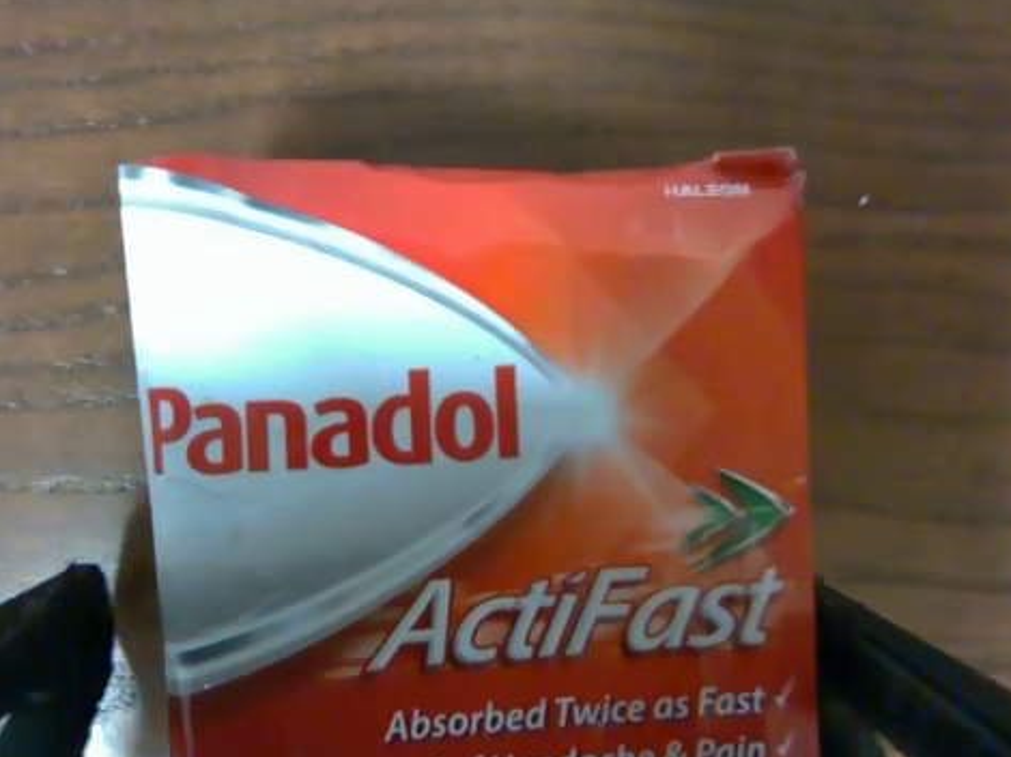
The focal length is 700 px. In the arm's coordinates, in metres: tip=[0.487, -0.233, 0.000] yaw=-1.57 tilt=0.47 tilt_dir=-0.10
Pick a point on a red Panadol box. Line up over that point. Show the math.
Red Panadol box: pixel (467, 461)
Where the gripper would land: (437, 627)
Error right in the image ~ 0.001 m
Error up in the image ~ 0.025 m
Image right, in the arm's axes = (cos(yaw), sin(yaw)) = (cos(-1.57), sin(-1.57)) = (0.001, -1.000)
Image up, in the arm's axes = (-sin(yaw), cos(yaw)) = (1.000, 0.001)
Move = error right * image right + error up * image up = 0.001 * (0.001, -1.000) + 0.025 * (1.000, 0.001) = (0.025, -0.001) m
New position = tip + move = (0.487, -0.233) + (0.025, -0.001) = (0.512, -0.234) m
Length of the move = sqrt(0.025**2 + (-0.001)**2) = 0.025 m
Already lined up (within 0.02 m)? 0.025 >= 0.02, so no
